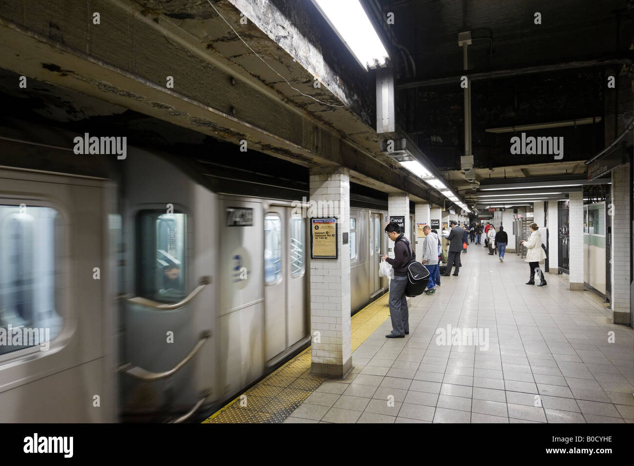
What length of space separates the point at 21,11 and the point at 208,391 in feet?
9.82

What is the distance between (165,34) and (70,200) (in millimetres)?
1150

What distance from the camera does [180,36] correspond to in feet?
6.88

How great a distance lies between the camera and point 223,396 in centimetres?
368

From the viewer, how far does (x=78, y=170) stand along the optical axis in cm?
244

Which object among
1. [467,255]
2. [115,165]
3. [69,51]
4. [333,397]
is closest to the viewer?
[69,51]

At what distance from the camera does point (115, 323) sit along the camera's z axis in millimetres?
2670

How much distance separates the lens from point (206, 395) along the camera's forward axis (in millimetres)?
3429

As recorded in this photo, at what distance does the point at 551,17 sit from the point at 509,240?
21.3m

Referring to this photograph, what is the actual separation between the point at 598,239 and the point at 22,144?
10.4 m

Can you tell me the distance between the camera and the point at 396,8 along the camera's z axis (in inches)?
177

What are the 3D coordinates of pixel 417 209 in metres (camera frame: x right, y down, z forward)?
(3.15, -0.73, 12.30)

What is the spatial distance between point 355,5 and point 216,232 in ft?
7.14

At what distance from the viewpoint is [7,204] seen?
6.72ft

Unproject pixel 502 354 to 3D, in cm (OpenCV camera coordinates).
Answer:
(246, 162, 520)

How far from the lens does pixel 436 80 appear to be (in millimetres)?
4116

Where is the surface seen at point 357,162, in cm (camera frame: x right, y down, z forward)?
(55, -96, 533)

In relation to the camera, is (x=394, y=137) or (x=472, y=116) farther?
(x=472, y=116)

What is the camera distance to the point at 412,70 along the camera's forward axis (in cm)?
515

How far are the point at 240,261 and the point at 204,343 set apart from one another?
0.90 metres
